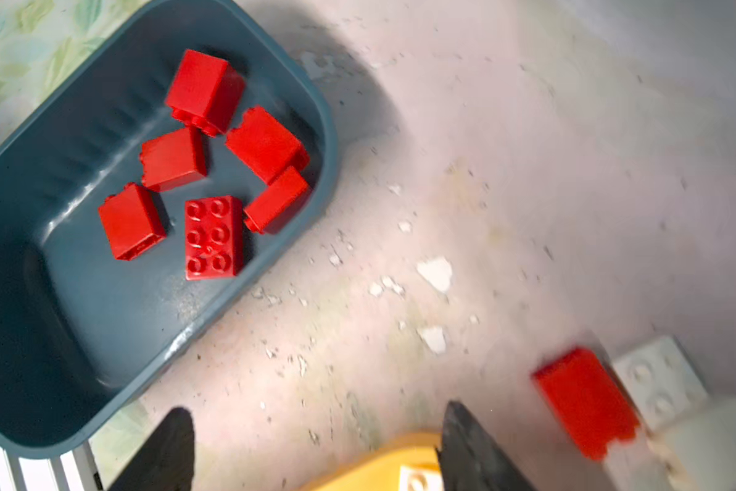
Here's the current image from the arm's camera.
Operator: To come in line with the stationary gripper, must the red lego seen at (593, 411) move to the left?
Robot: Yep
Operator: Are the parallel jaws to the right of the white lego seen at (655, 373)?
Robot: Nope
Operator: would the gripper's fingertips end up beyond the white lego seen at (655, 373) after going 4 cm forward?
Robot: Nope
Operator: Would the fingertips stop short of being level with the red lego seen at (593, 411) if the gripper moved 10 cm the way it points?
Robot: Nope
